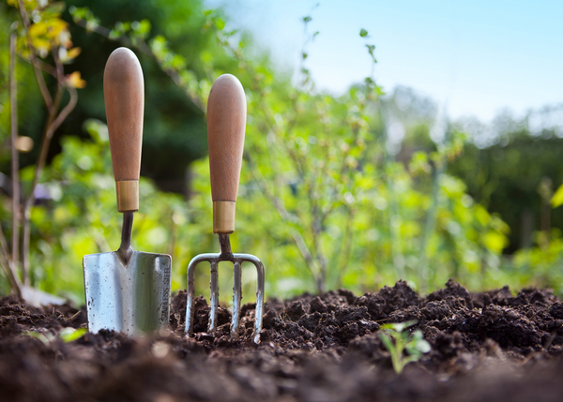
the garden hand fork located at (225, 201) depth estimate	44.6 cm.
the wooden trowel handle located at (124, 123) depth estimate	44.4 cm.
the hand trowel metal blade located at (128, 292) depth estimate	45.8 cm.
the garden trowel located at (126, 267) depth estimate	46.5 cm.
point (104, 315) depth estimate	44.6 cm.
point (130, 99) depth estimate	44.2 cm.
